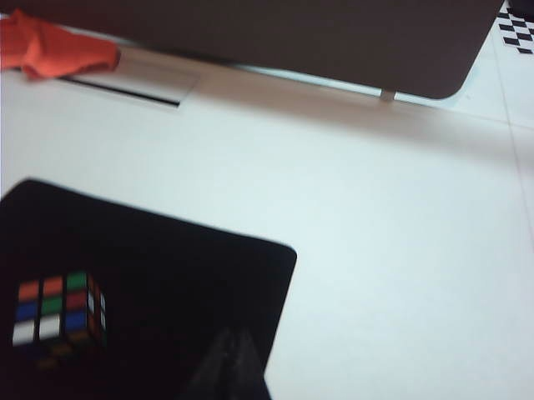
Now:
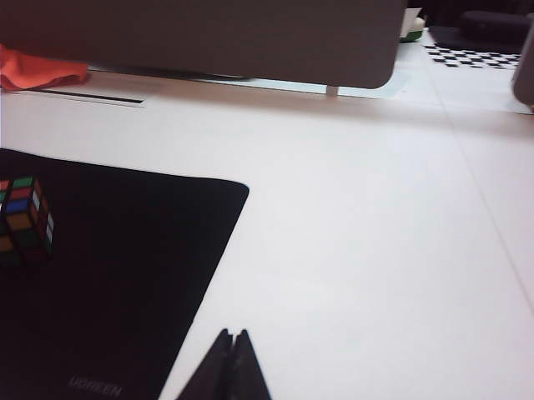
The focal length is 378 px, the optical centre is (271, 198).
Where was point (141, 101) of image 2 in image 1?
[178, 102]
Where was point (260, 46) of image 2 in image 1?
[312, 43]
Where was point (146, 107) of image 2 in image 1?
[183, 113]
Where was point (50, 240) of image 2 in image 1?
[104, 326]
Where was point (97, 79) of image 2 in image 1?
[127, 61]
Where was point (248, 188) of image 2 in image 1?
[295, 254]
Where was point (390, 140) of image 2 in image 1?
[449, 182]
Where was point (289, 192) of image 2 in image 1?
[338, 261]
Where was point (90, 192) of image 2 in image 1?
[136, 253]
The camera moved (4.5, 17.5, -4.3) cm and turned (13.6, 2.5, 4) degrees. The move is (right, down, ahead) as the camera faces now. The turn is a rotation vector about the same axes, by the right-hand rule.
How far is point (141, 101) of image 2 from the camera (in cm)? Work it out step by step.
Match in image 1: (178, 102)
Lens distortion: small
Without the rotation = (178, 102) rotated by (-13.6, -2.5, -4) degrees = (160, 200)
Disparity in y = 200 - 101 = 99 px
Pixels from centre = 200 - 198 = 2 px
Depth = (focal length * move down - pixels from centre * move ahead) / disparity = (378 * 17.5 - 2 * (-4.3)) / 99 = (6615 - (-8.6)) / 99 = 6623.6 / 99 = 66.9 cm
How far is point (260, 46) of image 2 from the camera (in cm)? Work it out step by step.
Match in image 1: (312, 43)
Lens distortion: small
Without the rotation = (312, 43) rotated by (-13.6, -2.5, -4) degrees = (286, 139)
Disparity in y = 139 - 46 = 93 px
Pixels from centre = 139 - 198 = -59 px
Depth = (focal length * move down - pixels from centre * move ahead) / disparity = (378 * 17.5 - (-59) * (-4.3)) / 93 = (6615 - 253.7) / 93 = 6361.3 / 93 = 68.4 cm
